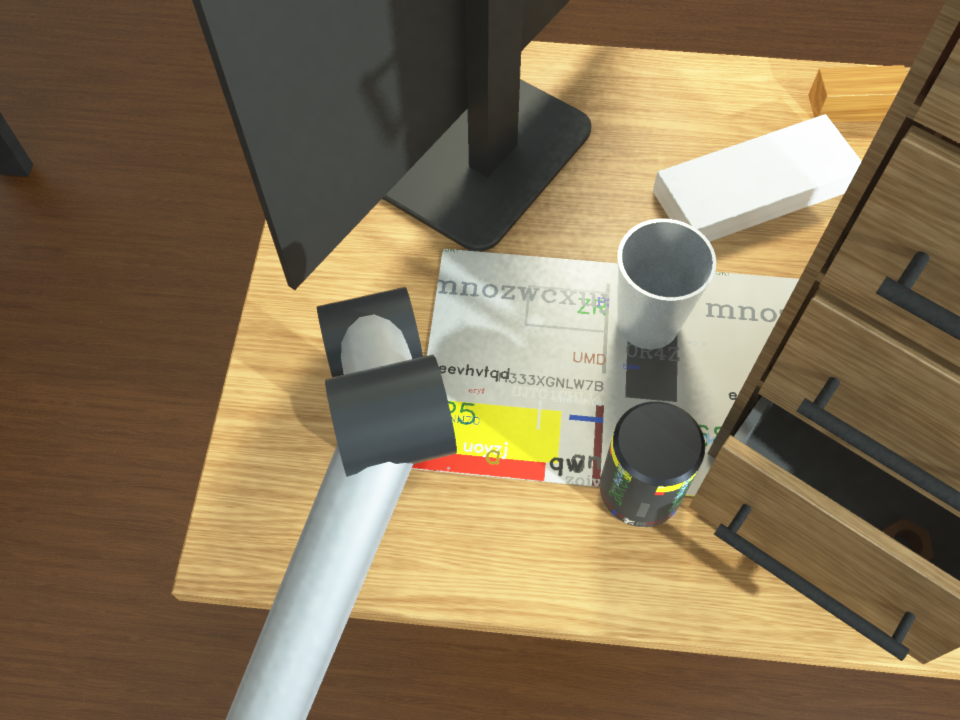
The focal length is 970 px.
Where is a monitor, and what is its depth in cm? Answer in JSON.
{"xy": [381, 108], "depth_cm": 81.8}
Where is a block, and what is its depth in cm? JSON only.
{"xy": [855, 92], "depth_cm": 103.8}
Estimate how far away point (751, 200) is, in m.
0.982
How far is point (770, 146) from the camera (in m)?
1.014
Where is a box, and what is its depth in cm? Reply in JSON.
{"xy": [758, 179], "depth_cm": 99.4}
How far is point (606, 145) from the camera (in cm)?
105.9
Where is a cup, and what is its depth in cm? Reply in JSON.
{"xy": [663, 273], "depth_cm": 92.8}
